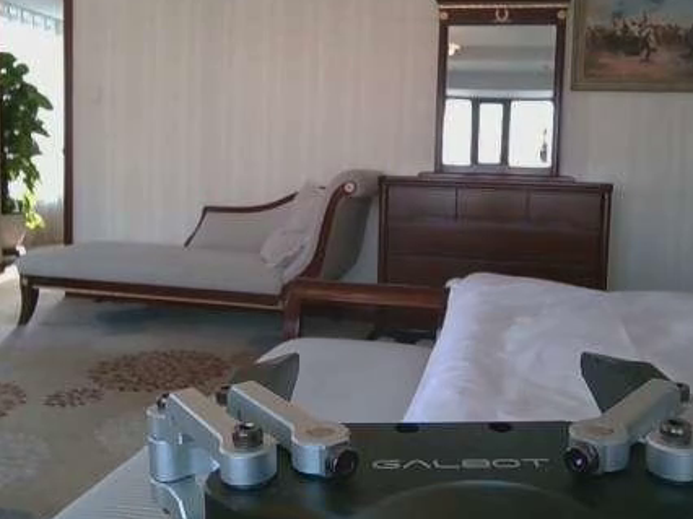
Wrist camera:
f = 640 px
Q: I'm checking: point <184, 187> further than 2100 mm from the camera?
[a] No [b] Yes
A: b
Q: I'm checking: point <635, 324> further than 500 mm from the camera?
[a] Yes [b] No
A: a
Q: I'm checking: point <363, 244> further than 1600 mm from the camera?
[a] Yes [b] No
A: a
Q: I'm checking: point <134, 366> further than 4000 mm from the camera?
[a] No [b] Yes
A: a
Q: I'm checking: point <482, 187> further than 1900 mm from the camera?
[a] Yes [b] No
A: a
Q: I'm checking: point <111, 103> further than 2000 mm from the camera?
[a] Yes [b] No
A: a
